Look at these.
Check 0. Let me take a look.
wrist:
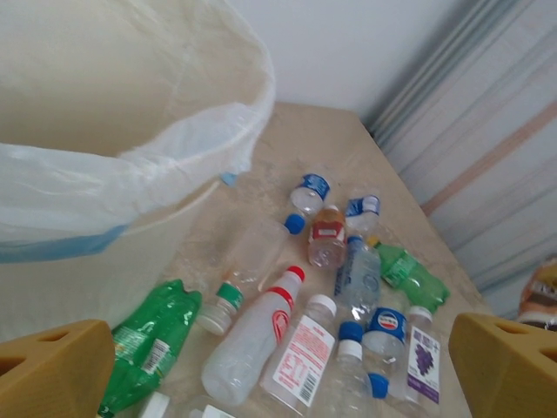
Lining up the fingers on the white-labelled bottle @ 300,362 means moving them 26 mm right and 261 mm down.
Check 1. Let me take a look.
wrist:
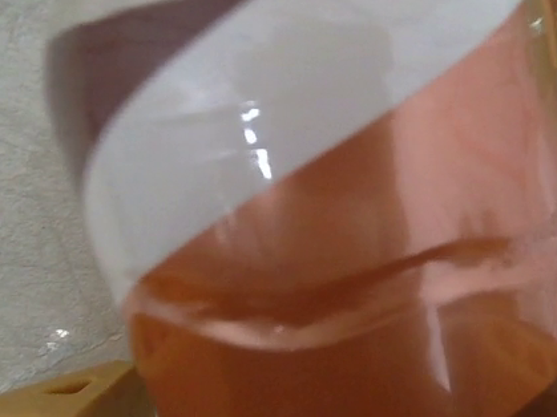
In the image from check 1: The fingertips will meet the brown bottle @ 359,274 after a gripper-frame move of 0 mm right, 31 mm up and 11 mm back.
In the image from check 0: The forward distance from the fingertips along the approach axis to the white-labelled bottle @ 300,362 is 203 mm.
